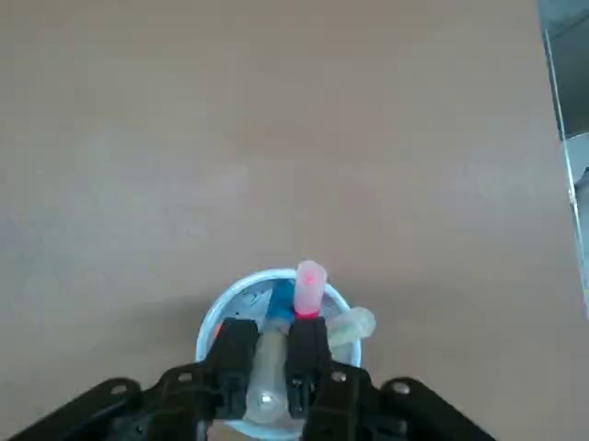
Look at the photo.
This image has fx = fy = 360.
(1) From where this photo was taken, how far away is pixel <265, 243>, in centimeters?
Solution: That's 29 centimeters.
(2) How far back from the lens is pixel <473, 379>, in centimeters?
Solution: Somewhere near 31 centimeters.
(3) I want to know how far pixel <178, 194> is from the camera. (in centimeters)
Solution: The depth is 28 centimeters.
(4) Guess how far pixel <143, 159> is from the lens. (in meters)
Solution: Estimated at 0.28 meters.
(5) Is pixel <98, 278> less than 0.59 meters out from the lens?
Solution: Yes
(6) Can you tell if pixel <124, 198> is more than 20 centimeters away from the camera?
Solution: Yes
